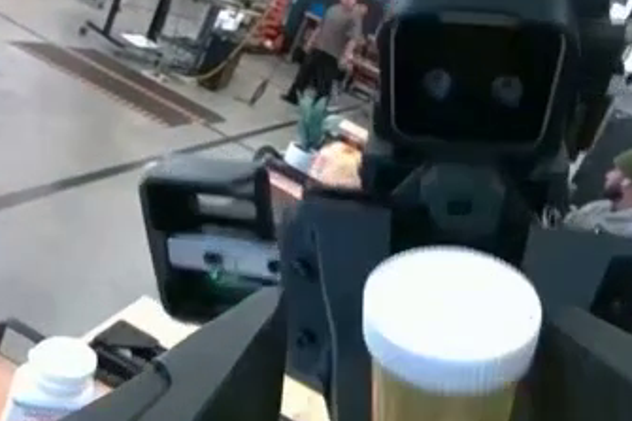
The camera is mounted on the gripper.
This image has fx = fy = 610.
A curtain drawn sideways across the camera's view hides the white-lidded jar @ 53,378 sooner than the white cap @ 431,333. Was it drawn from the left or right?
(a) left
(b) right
a
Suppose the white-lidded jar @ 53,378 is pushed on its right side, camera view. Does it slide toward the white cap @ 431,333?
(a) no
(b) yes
a
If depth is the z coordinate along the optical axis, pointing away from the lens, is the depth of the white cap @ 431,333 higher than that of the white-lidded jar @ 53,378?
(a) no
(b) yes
a
